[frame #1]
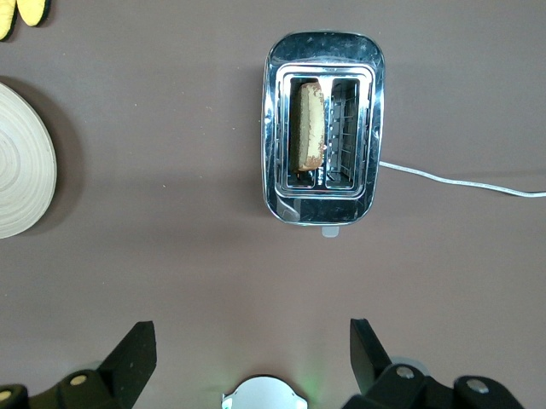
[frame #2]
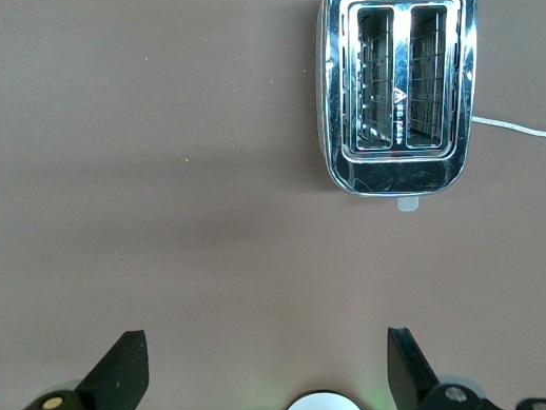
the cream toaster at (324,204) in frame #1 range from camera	442 mm.
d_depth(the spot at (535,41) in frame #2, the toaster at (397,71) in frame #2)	146 mm.
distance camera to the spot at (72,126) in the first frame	604 mm.
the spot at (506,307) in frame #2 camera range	651 mm.
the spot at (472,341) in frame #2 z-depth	672 mm.
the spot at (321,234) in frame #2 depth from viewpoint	635 mm.
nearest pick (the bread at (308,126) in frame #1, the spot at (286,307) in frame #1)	The bread at (308,126) in frame #1.
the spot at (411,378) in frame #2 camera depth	115 mm.
